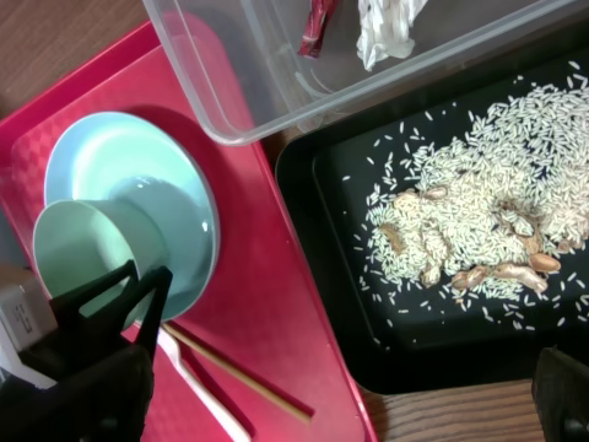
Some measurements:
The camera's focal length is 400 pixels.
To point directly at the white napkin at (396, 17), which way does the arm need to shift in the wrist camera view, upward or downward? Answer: up
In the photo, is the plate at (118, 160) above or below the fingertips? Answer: above
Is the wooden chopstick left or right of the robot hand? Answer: left
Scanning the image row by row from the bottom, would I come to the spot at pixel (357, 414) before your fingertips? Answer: yes
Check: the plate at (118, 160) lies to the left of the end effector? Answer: yes
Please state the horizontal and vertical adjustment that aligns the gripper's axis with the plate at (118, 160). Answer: 19.7 cm left, then 2.5 cm down
